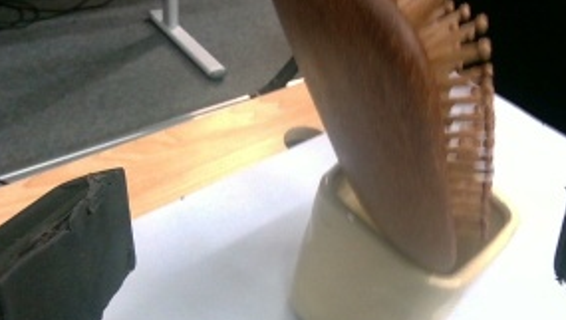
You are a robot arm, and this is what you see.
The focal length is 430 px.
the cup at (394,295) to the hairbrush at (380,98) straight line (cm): 11.0
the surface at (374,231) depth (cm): 18.4
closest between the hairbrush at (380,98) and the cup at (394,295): hairbrush
